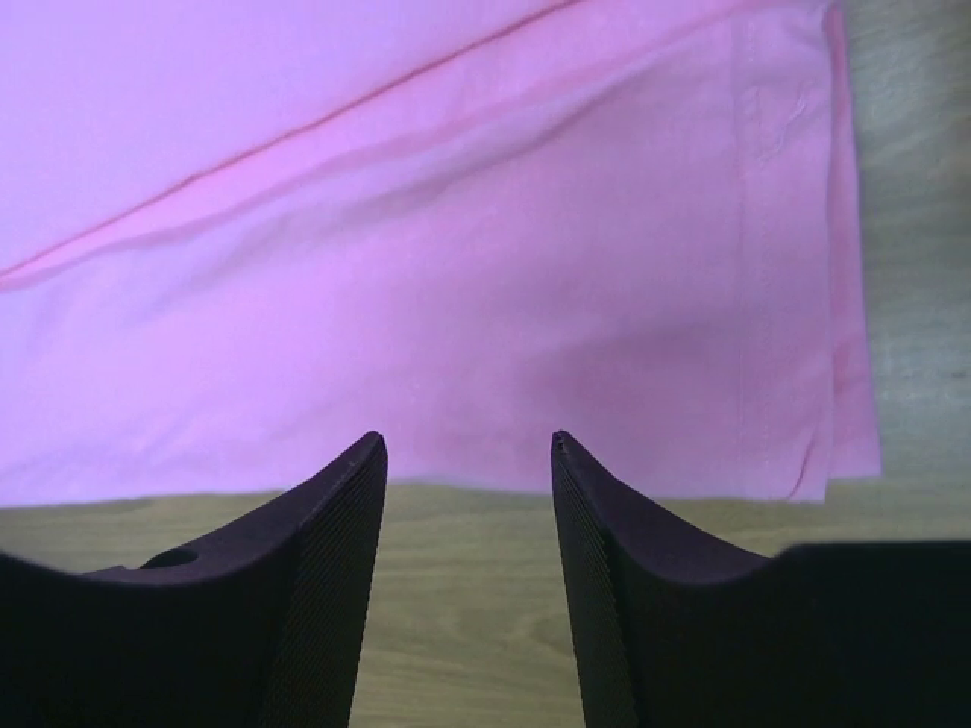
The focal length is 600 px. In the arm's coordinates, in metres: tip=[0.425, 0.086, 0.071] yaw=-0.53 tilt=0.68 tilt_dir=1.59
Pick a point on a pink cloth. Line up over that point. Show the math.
Pink cloth: at (455, 228)
Going straight down, the gripper lands at: (534, 381)
Offset right in the picture ≈ -0.025 m
Offset up in the picture ≈ 0.049 m
Picture right, in the arm's axes = (cos(yaw), sin(yaw)) = (cos(-0.53), sin(-0.53)) = (0.863, -0.506)
Picture up, in the arm's axes = (-sin(yaw), cos(yaw)) = (0.506, 0.863)
Move = offset right × picture right + offset up × picture up = -0.025 × (0.863, -0.506) + 0.049 × (0.506, 0.863) = (0.003, 0.055) m
Goal = tip + move = (0.425, 0.086) + (0.003, 0.055) = (0.428, 0.141) m
Distance to move = √(0.003² + 0.055²) = 0.055 m
Lined up to begin with (within 0.02 m)? 0.055 ≥ 0.02, so no
